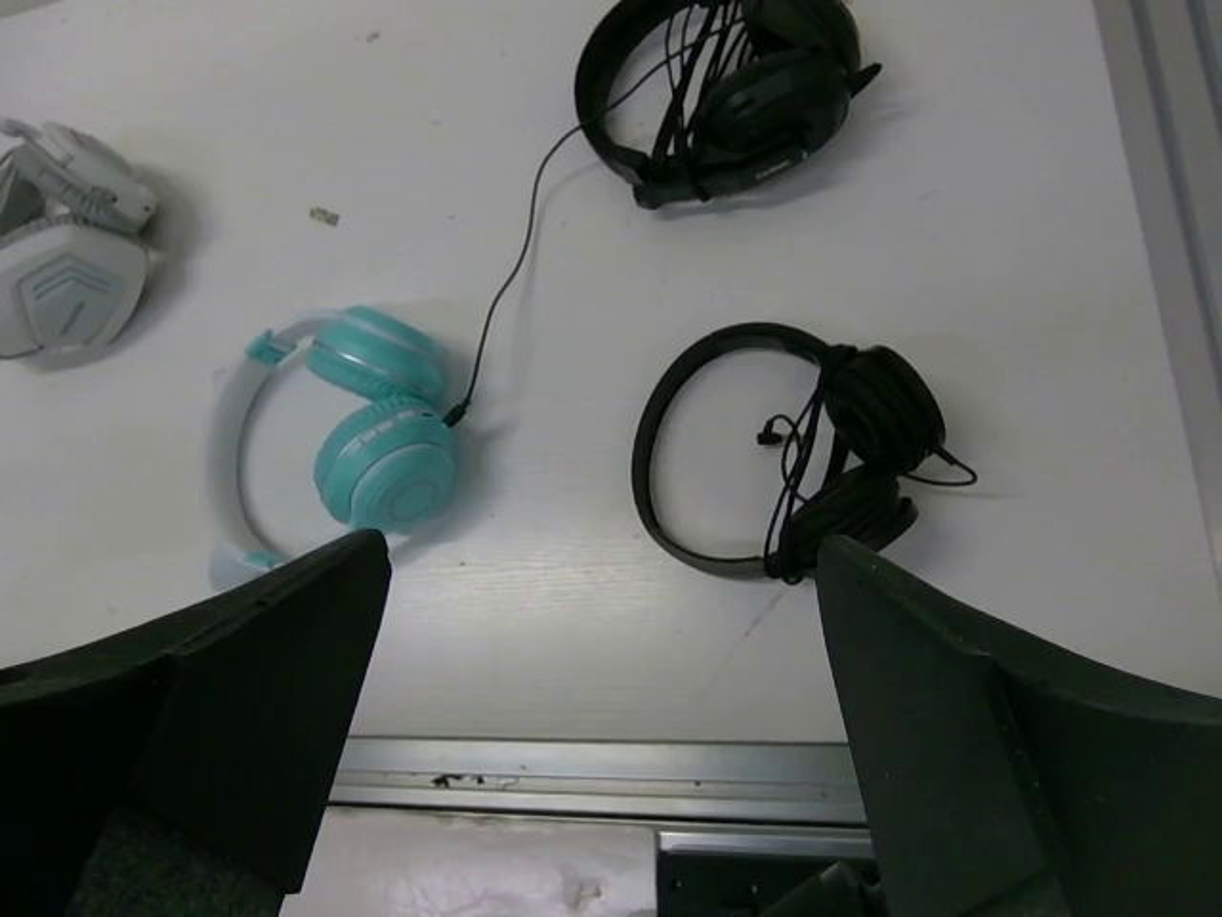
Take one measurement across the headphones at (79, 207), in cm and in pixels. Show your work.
Physical span ≈ 16.0 cm
Edge pixels: (79, 132), (79, 346)
Span in pixels = 346 - 132 = 214 px
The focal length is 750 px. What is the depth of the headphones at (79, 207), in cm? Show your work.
Distance = focal length · physical span / span in pixels = 750 · 16.0 / 214 = 56.1 cm
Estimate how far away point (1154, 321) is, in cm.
40.9
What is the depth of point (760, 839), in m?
0.40
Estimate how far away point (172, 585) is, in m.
0.54
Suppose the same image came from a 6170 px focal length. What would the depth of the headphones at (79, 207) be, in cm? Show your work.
Distance = focal length · physical span / span in pixels = 6170 · 16.0 / 214 = 461.3 cm
